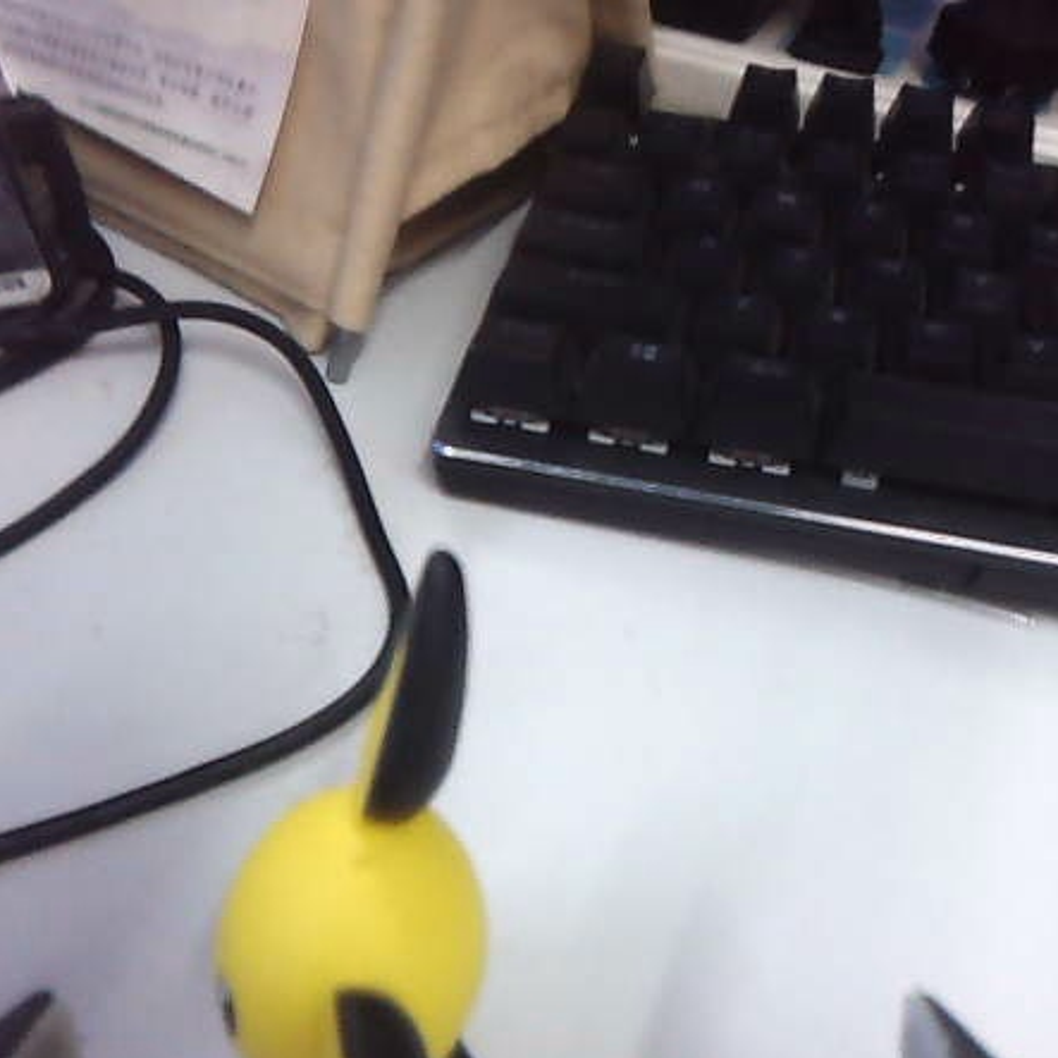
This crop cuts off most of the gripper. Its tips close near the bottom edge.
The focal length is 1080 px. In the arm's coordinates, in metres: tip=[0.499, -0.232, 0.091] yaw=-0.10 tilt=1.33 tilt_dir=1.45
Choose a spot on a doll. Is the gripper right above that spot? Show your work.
Doll: pixel (352, 942)
Spot straight below the gripper: (477, 1047)
Offset right in the image ≈ -0.014 m
Offset up in the image ≈ 0.010 m
Image right, in the arm's axes = (cos(yaw), sin(yaw)) = (cos(-0.10), sin(-0.10)) = (0.995, -0.100)
Image up, in the arm's axes = (-sin(yaw), cos(yaw)) = (0.100, 0.995)
Move = offset right × image right + offset up × image up = -0.014 × (0.995, -0.100) + 0.010 × (0.100, 0.995) = (-0.013, 0.011) m
Goal = tip + move = (0.499, -0.232) + (-0.013, 0.011) = (0.486, -0.221) m
Distance to move = √((-0.013)² + 0.011²) = 0.017 m
Lined up (within 0.02 m)? 0.017 < 0.02, so yes
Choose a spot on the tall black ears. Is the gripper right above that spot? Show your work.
Tall black ears: pixel (421, 693)
Spot straight below the gripper: (477, 1047)
Offset right in the image ≈ -0.009 m
Offset up in the image ≈ 0.028 m
Image right, in the arm's axes = (cos(yaw), sin(yaw)) = (cos(-0.10), sin(-0.10)) = (0.995, -0.100)
Image up, in the arm's axes = (-sin(yaw), cos(yaw)) = (0.100, 0.995)
Move = offset right × image right + offset up × image up = -0.009 × (0.995, -0.100) + 0.028 × (0.100, 0.995) = (-0.006, 0.029) m
Goal = tip + move = (0.499, -0.232) + (-0.006, 0.029) = (0.493, -0.203) m
Distance to move = √((-0.006)² + 0.029²) = 0.030 m
Lined up (within 0.02 m)? 0.030 ≥ 0.02, so no
